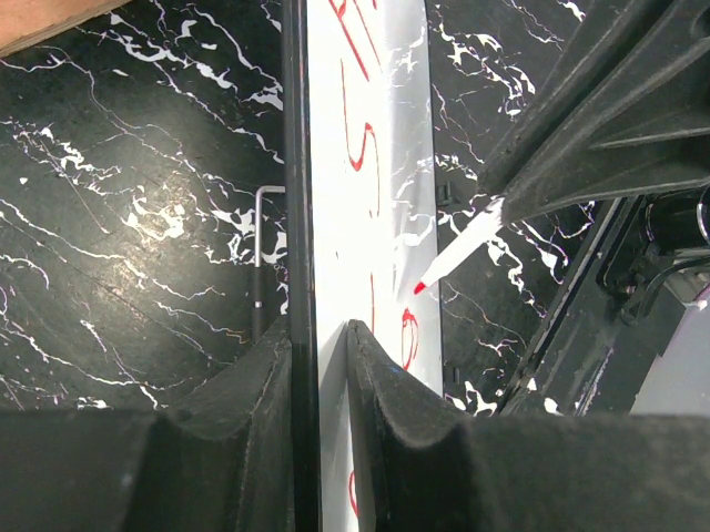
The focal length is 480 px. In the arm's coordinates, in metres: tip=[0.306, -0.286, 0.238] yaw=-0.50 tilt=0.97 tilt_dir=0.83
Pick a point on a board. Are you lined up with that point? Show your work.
Board: pixel (366, 111)
Where the gripper would land if it went straight down: (228, 310)
Gap right in the image ≈ 0.026 m
Gap up in the image ≈ 0.082 m
Image right, in the arm's axes = (cos(yaw), sin(yaw)) = (cos(-0.50), sin(-0.50)) = (0.878, -0.479)
Image up, in the arm's axes = (-sin(yaw), cos(yaw)) = (0.479, 0.878)
Move = gap right · image right + gap up · image up = 0.026 · (0.878, -0.479) + 0.082 · (0.479, 0.878) = (0.062, 0.060) m
New position = tip + move = (0.306, -0.286) + (0.062, 0.060) = (0.368, -0.226) m
Length of the move = √(0.062² + 0.060²) = 0.086 m
Lined up (within 0.02 m)? 0.086 ≥ 0.02, so no
